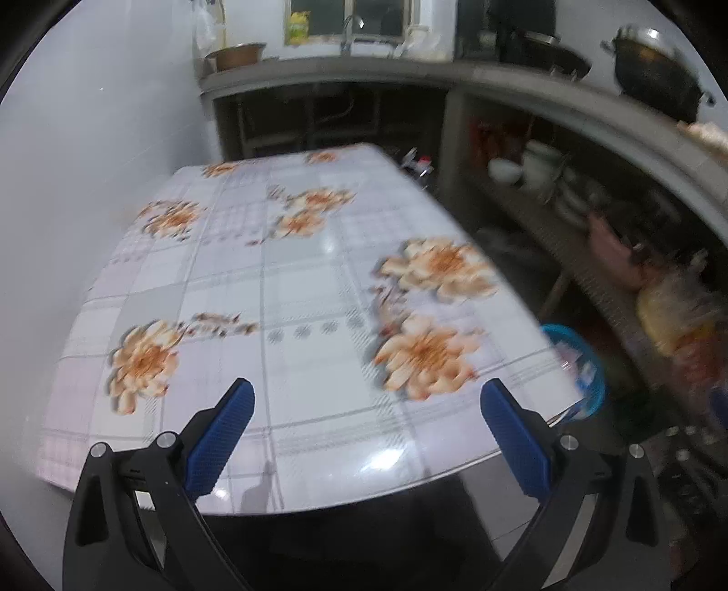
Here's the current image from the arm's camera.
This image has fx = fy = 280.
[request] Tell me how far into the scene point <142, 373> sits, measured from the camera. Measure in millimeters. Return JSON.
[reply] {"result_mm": 194}
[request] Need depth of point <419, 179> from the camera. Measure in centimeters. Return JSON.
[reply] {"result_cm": 105.1}
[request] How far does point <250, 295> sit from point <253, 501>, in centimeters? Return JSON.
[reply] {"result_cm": 19.8}
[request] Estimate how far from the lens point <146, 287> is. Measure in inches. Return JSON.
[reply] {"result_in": 10.9}
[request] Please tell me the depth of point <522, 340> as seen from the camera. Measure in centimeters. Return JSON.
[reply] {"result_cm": 22.8}
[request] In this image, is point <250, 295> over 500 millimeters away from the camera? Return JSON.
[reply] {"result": false}
